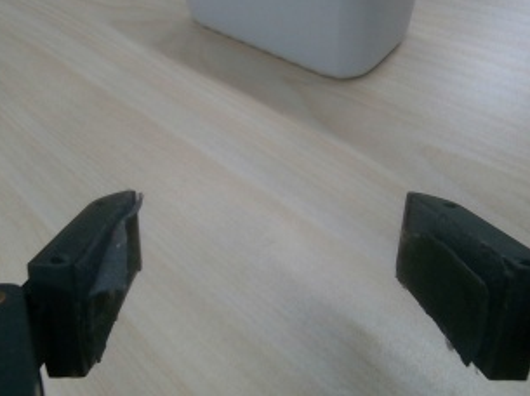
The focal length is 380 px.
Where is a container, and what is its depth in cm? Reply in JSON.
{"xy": [306, 19], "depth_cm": 19.6}
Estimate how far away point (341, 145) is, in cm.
19.1
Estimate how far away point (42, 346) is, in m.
0.067
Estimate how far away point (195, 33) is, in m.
0.266
